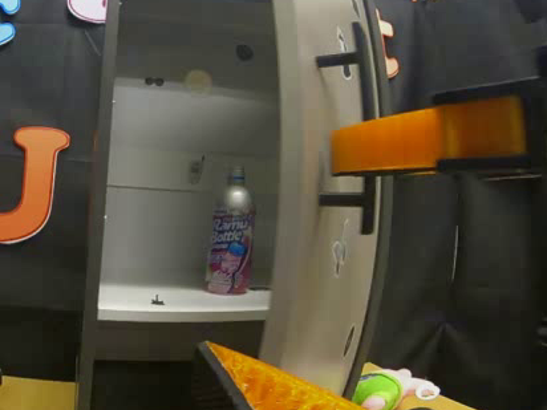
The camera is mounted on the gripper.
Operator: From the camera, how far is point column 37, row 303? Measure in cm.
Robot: That's 76.3 centimetres.
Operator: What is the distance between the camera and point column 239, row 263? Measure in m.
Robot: 0.577 metres from the camera.
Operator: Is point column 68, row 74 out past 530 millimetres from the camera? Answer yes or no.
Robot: Yes
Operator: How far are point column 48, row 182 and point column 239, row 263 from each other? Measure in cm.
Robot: That's roughly 49.5 centimetres.
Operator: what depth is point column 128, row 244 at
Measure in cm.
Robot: About 69.9 centimetres.
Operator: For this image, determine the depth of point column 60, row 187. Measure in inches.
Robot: About 31.6 inches from the camera.
